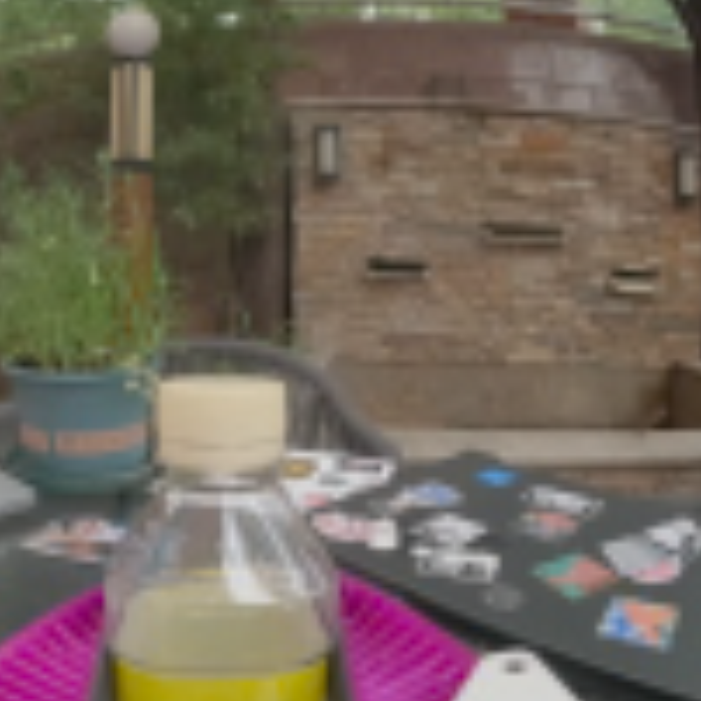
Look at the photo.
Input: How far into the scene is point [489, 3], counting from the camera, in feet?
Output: 9.1 ft
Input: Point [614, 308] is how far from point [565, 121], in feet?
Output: 3.3 ft
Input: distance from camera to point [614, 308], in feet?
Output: 10.0 ft
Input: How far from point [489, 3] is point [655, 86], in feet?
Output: 3.5 ft
